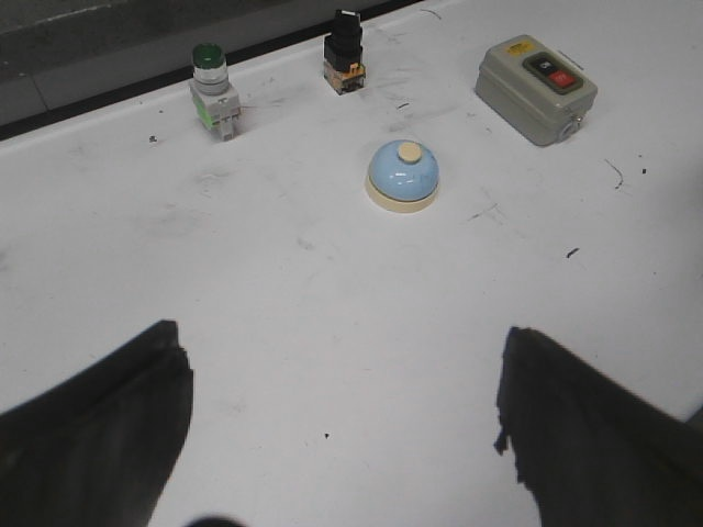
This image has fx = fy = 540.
am i right that the spot at (242,385) is further from camera than the spot at (115,46)
(Y/N)
N
am i right that the spot at (685,70) is further from camera than the spot at (204,240)
(Y/N)
Y
am i right that the spot at (438,337) is further from camera than the spot at (147,82)
(Y/N)
N
How far off is the spot at (204,240) from the spot at (147,82) (inches)?
7.9 inches
